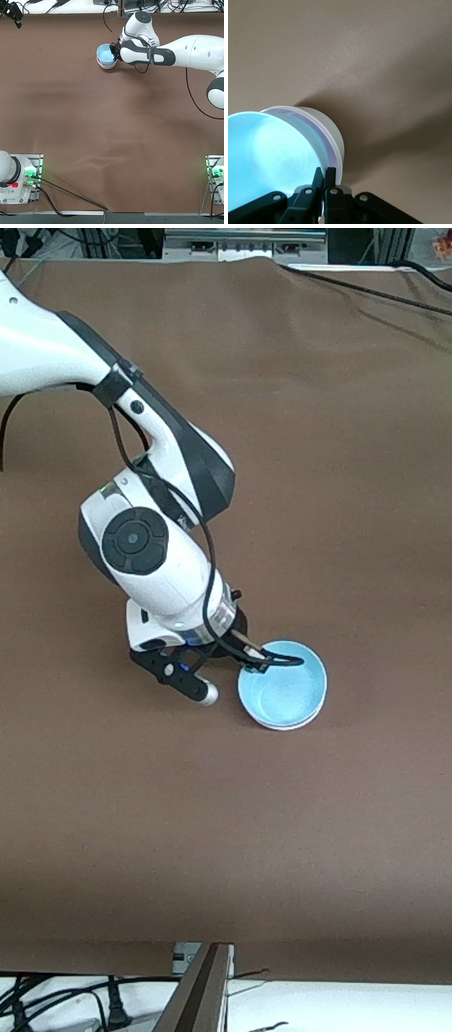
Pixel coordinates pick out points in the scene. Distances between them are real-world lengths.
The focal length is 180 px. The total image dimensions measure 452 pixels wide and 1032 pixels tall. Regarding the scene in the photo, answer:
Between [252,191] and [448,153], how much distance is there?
0.677ft

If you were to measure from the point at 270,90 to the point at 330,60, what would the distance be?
3.69 inches

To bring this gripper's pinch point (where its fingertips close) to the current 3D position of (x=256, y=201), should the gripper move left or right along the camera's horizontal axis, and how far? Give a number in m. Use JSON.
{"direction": "left", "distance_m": 0.038}

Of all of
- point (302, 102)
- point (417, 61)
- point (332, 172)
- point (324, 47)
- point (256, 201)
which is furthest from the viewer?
point (302, 102)

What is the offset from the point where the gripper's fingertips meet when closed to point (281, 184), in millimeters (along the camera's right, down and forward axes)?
(-54, 21, 38)

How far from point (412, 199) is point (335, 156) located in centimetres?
11.0

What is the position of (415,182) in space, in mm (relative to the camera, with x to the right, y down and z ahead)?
(86, 80, 204)

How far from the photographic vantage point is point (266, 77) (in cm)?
24.1

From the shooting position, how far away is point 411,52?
0.178m

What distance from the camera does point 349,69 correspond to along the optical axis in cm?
20.2

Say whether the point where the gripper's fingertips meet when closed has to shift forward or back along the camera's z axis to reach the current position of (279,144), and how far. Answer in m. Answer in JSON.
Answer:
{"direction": "forward", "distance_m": 0.032}

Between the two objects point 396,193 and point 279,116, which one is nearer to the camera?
point 279,116

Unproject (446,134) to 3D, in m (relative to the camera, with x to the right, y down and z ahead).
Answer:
(0.109, 0.023, 0.182)

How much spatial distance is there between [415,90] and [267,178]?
0.611ft

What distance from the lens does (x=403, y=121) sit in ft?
0.639

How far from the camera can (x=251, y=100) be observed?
0.843ft

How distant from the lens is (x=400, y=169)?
0.678 feet

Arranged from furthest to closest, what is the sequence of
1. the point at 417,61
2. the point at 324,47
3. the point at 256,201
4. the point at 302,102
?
the point at 302,102
the point at 324,47
the point at 417,61
the point at 256,201

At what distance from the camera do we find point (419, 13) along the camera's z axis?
0.169 m

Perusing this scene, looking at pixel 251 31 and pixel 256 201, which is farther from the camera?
pixel 251 31

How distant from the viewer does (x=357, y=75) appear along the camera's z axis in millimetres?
201

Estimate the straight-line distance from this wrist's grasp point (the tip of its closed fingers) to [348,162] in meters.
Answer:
0.067

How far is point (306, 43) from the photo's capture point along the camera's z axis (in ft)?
0.697

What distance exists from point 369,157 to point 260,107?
0.165 metres

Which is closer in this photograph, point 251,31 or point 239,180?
point 239,180

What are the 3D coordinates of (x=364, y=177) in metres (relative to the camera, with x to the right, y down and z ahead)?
(0.031, 0.081, 0.223)

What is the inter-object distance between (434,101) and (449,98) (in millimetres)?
14
